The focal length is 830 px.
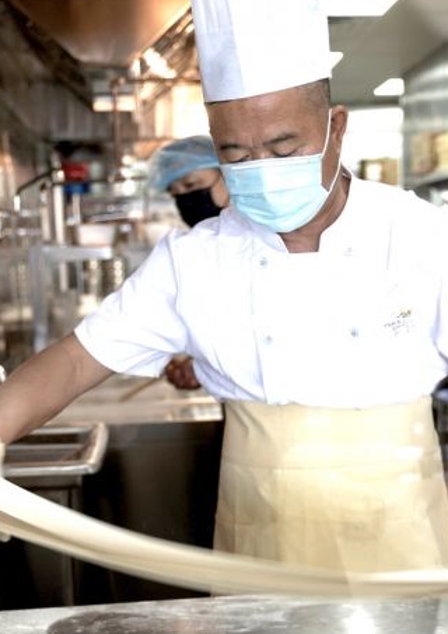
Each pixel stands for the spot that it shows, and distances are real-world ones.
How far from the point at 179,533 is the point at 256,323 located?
1224 mm

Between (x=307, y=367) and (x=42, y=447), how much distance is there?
2.39 ft

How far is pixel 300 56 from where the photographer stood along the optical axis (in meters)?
1.19

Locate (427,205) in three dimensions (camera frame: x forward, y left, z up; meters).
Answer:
(1.34, -0.33, 0.18)

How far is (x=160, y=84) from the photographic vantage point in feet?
12.3

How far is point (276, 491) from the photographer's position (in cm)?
134

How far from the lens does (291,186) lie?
1185mm

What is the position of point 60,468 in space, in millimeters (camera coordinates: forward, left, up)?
(1498, 293, -271)

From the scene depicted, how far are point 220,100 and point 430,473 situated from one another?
2.25 ft

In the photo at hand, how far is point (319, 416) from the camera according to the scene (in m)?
1.30

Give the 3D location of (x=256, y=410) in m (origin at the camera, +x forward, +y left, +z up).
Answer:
(1.33, -0.05, -0.15)

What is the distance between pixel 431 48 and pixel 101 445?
1.36 m

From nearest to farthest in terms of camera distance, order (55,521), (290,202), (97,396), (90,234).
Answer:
(55,521)
(290,202)
(97,396)
(90,234)

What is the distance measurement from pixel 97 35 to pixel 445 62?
138 cm

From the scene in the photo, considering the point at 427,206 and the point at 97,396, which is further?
the point at 97,396

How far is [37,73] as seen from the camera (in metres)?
4.18

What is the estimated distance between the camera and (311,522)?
133 centimetres

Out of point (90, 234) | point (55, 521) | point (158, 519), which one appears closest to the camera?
point (55, 521)

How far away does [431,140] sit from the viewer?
8.60ft

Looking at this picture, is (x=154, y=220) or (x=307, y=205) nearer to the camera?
(x=307, y=205)

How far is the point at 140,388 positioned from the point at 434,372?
1.74m

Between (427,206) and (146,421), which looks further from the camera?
(146,421)

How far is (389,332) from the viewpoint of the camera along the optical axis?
4.22ft
